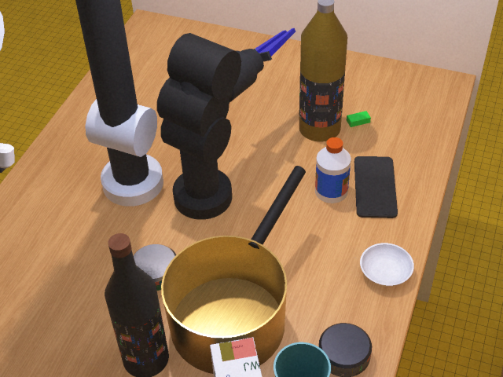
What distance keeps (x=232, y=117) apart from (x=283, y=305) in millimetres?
574

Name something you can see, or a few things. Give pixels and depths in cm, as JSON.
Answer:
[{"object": "phone", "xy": [375, 187], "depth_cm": 155.4}, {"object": "block", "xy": [358, 118], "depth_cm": 167.7}]

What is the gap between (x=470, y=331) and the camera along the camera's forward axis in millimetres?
2353

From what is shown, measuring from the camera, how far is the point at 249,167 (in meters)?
1.611

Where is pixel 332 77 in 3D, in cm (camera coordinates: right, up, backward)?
(15.4, 21.3, -153.6)

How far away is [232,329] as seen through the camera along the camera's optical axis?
1.347m

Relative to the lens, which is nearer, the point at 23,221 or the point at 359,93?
the point at 23,221

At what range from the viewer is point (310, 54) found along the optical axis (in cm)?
150.6

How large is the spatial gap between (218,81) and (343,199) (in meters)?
0.376

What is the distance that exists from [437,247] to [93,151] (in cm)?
105.4

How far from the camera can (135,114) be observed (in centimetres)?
142.5

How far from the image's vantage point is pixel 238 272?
140.7cm

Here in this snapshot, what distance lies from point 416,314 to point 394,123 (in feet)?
2.937

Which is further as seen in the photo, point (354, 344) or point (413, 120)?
point (413, 120)

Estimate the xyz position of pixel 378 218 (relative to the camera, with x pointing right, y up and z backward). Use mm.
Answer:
(239, -57, -1511)

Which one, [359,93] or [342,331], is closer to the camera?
[342,331]

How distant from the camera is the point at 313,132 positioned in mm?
1642

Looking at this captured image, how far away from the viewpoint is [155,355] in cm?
125.9
